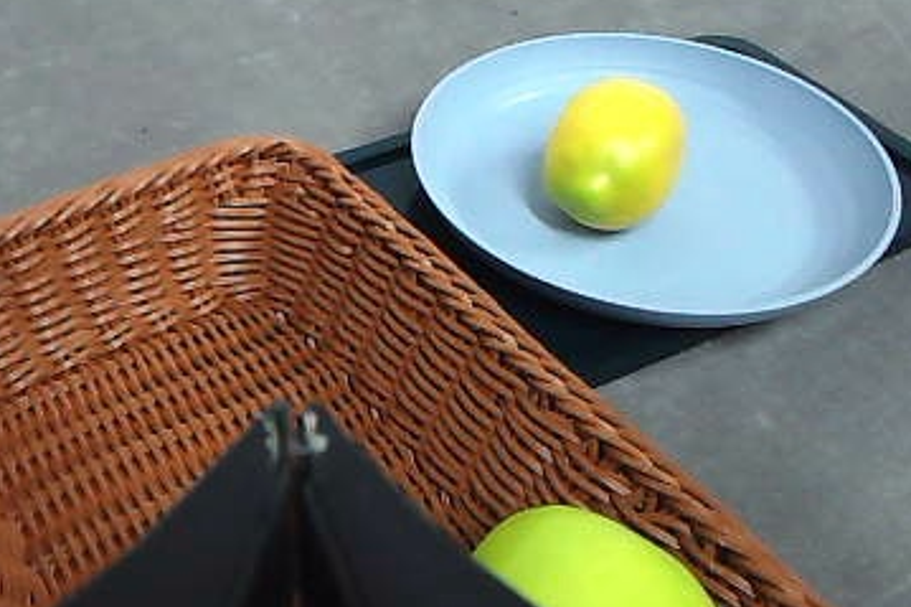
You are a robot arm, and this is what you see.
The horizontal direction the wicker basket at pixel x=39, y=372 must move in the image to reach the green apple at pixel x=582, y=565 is right.
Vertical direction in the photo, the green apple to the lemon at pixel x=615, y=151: up.
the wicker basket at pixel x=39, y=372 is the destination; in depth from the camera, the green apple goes farther
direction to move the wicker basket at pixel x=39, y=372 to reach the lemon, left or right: right
